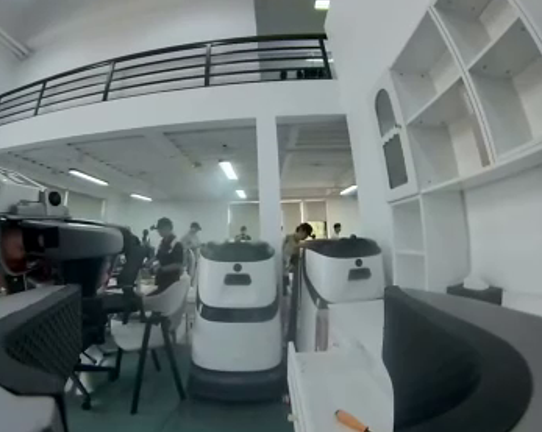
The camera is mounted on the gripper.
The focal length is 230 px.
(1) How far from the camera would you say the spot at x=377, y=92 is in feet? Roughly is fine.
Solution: The image puts the spot at x=377, y=92 at a depth of 4 feet.
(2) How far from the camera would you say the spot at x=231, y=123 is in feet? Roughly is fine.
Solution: The image puts the spot at x=231, y=123 at a depth of 8 feet.
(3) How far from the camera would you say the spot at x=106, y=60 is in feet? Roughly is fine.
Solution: The image puts the spot at x=106, y=60 at a depth of 8 feet.
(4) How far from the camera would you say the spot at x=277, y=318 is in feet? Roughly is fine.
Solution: The image puts the spot at x=277, y=318 at a depth of 5 feet.
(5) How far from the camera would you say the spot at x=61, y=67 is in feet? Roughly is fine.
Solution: The image puts the spot at x=61, y=67 at a depth of 8 feet.
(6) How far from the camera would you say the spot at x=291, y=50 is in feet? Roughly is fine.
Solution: The image puts the spot at x=291, y=50 at a depth of 9 feet.
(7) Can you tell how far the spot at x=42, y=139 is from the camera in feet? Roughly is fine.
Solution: The range from the camera to the spot at x=42, y=139 is 7 feet.
